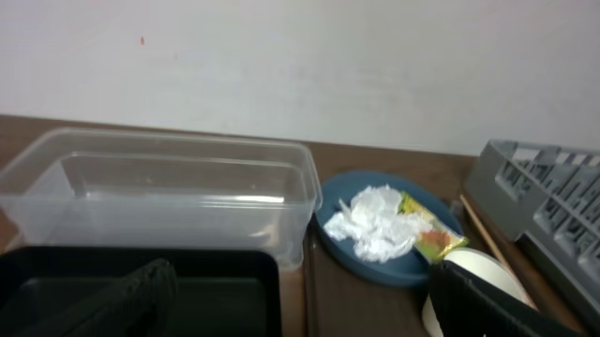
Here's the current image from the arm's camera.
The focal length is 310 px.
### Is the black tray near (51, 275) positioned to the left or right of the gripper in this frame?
Looks like left.

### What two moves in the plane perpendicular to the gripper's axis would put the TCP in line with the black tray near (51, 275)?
The gripper should go 10.3 inches left and 6.6 inches down.

